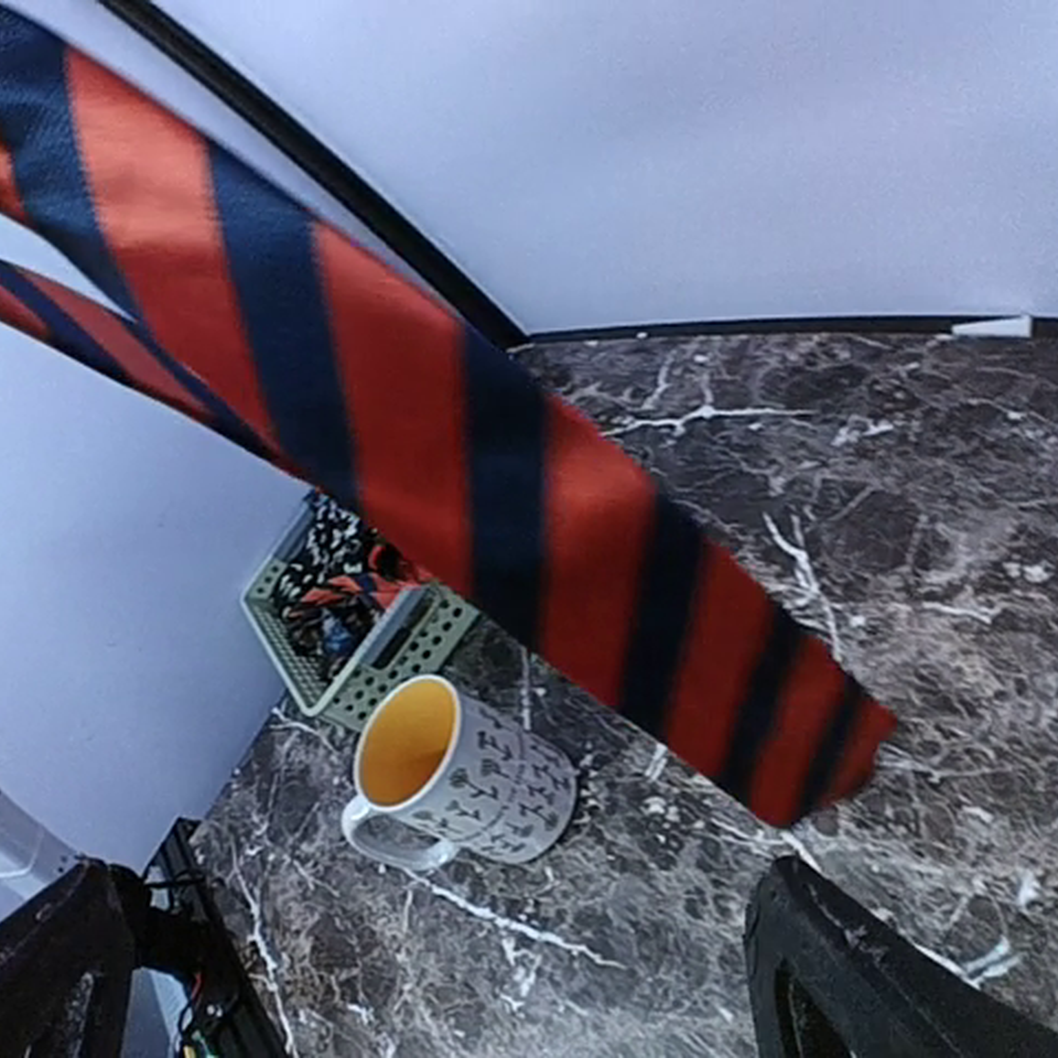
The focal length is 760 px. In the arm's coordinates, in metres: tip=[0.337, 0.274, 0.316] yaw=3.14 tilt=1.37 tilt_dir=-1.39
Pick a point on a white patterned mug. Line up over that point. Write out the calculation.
White patterned mug: at (424, 737)
Going straight down, the gripper lands at: (902, 1027)
Offset right in the image: about -0.207 m
Offset up in the image: about 0.226 m
Image right, in the arm's axes = (cos(yaw), sin(yaw)) = (cos(3.14), sin(3.14)) = (-1.000, 0.002)
Image up, in the arm's axes = (-sin(yaw), cos(yaw)) = (-0.002, -1.000)
Move = offset right * image right + offset up * image up = -0.207 * (-1.000, 0.002) + 0.226 * (-0.002, -1.000) = (0.207, -0.226) m
New position = tip + move = (0.337, 0.274) + (0.207, -0.226) = (0.544, 0.048) m
Distance to move = sqrt(0.207^2 + (-0.226)^2) = 0.306 m
Lined up before the move (within 0.02 m)? 0.306 >= 0.02, so no
